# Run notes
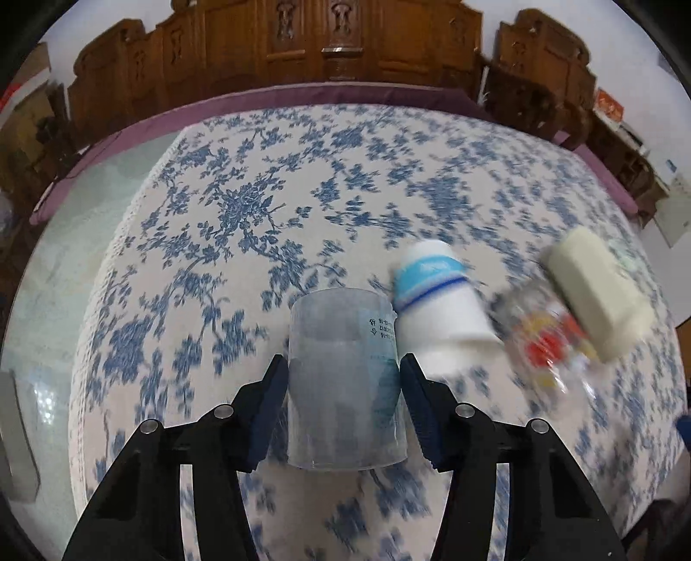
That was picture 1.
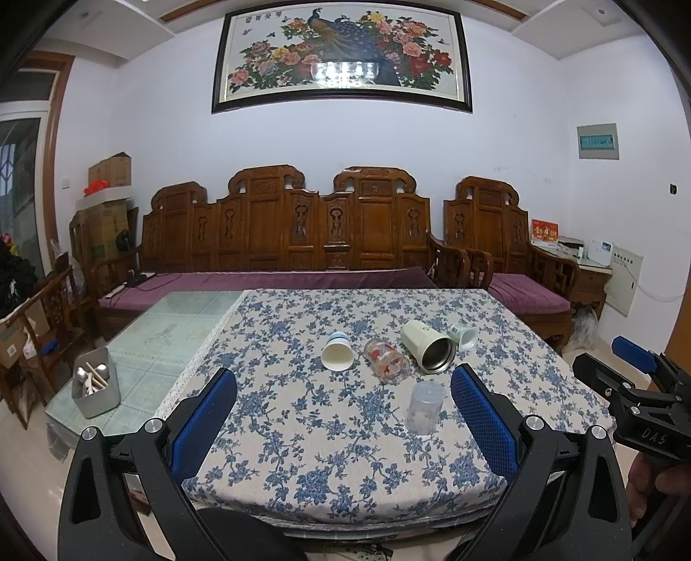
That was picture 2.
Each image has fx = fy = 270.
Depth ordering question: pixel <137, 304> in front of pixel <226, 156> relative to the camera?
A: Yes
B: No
A
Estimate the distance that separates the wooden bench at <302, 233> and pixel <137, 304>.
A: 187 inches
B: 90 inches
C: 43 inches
C
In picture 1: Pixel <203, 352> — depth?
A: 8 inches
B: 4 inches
A
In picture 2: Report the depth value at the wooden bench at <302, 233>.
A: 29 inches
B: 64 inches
B
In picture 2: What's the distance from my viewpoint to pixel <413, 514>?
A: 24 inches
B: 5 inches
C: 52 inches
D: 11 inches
D
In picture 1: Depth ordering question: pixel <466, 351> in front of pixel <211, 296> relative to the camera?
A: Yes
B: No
A
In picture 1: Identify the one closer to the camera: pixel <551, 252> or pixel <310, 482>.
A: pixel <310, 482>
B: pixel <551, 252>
A
